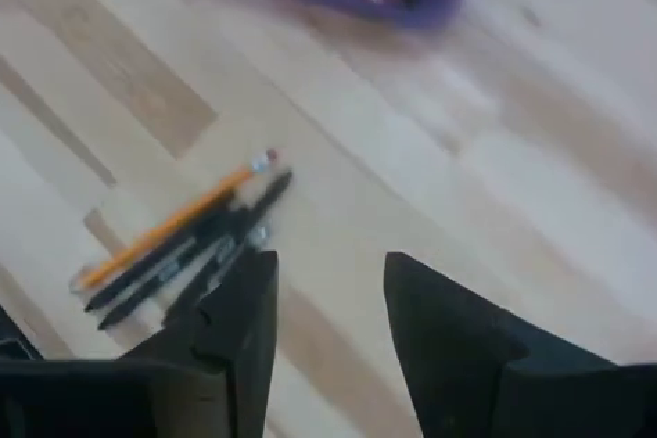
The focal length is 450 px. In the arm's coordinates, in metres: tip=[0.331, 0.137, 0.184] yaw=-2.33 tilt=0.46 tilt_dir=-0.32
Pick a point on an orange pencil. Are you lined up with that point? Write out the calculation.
Orange pencil: pixel (258, 165)
Spot straight below the gripper: (366, 234)
Error right in the image ≈ -0.076 m
Error up in the image ≈ 0.048 m
Image right, in the arm's axes = (cos(yaw), sin(yaw)) = (cos(-2.33), sin(-2.33)) = (-0.688, -0.725)
Image up, in the arm's axes = (-sin(yaw), cos(yaw)) = (0.725, -0.688)
Move = error right × image right + error up × image up = -0.076 × (-0.688, -0.725) + 0.048 × (0.725, -0.688) = (0.087, 0.022) m
Target = tip + move = (0.331, 0.137) + (0.087, 0.022) = (0.418, 0.159) m
Length of the move = √(0.087² + 0.022²) = 0.090 m
Lined up (within 0.02 m)? 0.090 ≥ 0.02, so no
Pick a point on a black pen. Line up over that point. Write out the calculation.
Black pen: pixel (191, 230)
Spot straight below the gripper: (366, 234)
Error right in the image ≈ -0.124 m
Error up in the image ≈ 0.001 m
Image right, in the arm's axes = (cos(yaw), sin(yaw)) = (cos(-2.33), sin(-2.33)) = (-0.688, -0.725)
Image up, in the arm's axes = (-sin(yaw), cos(yaw)) = (0.725, -0.688)
Move = error right × image right + error up × image up = -0.124 × (-0.688, -0.725) + 0.001 × (0.725, -0.688) = (0.086, 0.089) m
Target = tip + move = (0.331, 0.137) + (0.086, 0.089) = (0.417, 0.226) m
Length of the move = √(0.086² + 0.089²) = 0.124 m
Lined up before the move (within 0.02 m)? 0.124 ≥ 0.02, so no
